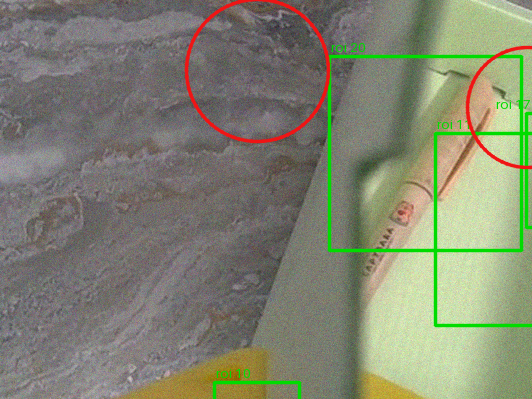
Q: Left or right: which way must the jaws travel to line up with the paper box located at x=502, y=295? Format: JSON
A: {"value": "right"}
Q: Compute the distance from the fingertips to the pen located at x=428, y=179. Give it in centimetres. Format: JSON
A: {"value_cm": 13.4}
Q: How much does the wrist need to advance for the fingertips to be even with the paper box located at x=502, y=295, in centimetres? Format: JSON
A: {"value_cm": 9.9}
